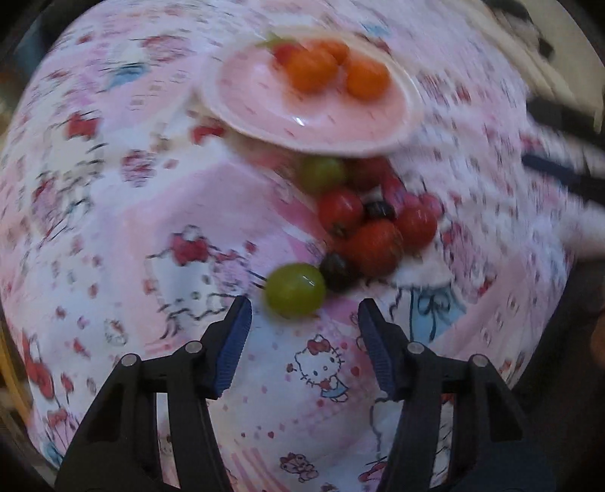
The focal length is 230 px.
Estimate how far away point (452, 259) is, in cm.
14.5
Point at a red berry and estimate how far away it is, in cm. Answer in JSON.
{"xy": [364, 173], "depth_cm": 14.6}
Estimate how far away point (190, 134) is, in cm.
14.1
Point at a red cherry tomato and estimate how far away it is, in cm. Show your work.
Position in the image: (339, 207)
Edge pixels: (329, 191), (351, 232)
Size in the image = sqrt((351 - 329)^2 + (232 - 191)^2) = 47 px
Actual size: about 2.9 cm
Distance from the camera = focal length * actual size / size in the image = 230 * 2.9 / 47 = 14.2 cm
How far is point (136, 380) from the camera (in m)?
0.049
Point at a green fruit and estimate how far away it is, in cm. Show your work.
Position in the image: (295, 289)
Edge pixels: (265, 295), (324, 285)
Size in the image = sqrt((324 - 265)^2 + (295 - 285)^2) = 60 px
Actual size: about 3.1 cm
Distance from the camera = focal length * actual size / size in the image = 230 * 3.1 / 60 = 11.9 cm
